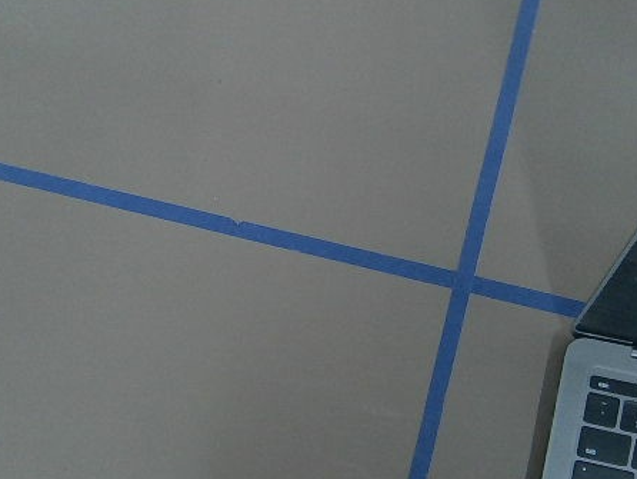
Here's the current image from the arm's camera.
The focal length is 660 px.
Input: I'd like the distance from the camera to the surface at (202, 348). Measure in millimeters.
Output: 379 mm
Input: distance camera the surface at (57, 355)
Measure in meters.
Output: 0.381 m
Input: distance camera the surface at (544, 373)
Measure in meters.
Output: 0.374 m
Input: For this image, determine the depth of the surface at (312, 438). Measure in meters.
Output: 0.373 m
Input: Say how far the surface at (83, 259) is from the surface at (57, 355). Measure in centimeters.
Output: 5.8 cm
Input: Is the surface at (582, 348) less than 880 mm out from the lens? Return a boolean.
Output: True
